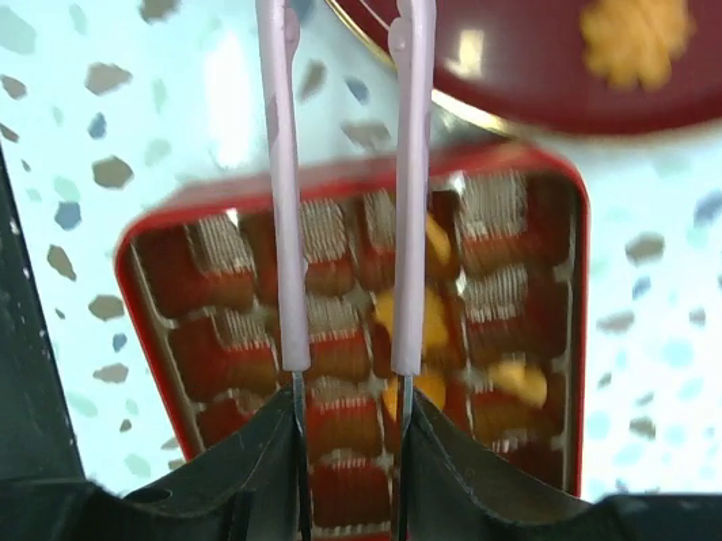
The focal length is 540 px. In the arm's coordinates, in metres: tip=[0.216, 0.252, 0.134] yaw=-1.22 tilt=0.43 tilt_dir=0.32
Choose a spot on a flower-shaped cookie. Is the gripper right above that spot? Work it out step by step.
Flower-shaped cookie: at (634, 34)
Spot straight below the gripper: (350, 268)
Offset right in the image ≈ 0.112 m
Offset up in the image ≈ 0.096 m
Image right, in the arm's axes = (cos(yaw), sin(yaw)) = (cos(-1.22), sin(-1.22)) = (0.344, -0.939)
Image up, in the arm's axes = (-sin(yaw), cos(yaw)) = (0.939, 0.344)
Move = offset right * image right + offset up * image up = 0.112 * (0.344, -0.939) + 0.096 * (0.939, 0.344) = (0.129, -0.072) m
New position = tip + move = (0.216, 0.252) + (0.129, -0.072) = (0.345, 0.180) m
Distance to move = sqrt(0.129^2 + (-0.072)^2) = 0.148 m
Lined up (within 0.02 m)? 0.148 >= 0.02, so no
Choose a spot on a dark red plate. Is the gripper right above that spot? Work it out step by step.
Dark red plate: at (510, 64)
Spot straight below the gripper: (350, 268)
Offset right in the image ≈ 0.067 m
Offset up in the image ≈ 0.085 m
Image right, in the arm's axes = (cos(yaw), sin(yaw)) = (cos(-1.22), sin(-1.22)) = (0.344, -0.939)
Image up, in the arm's axes = (-sin(yaw), cos(yaw)) = (0.939, 0.344)
Move = offset right * image right + offset up * image up = 0.067 * (0.344, -0.939) + 0.085 * (0.939, 0.344) = (0.103, -0.034) m
New position = tip + move = (0.216, 0.252) + (0.103, -0.034) = (0.319, 0.218) m
Distance to move = sqrt(0.103^2 + (-0.034)^2) = 0.108 m
Lined up (within 0.02 m)? 0.108 >= 0.02, so no
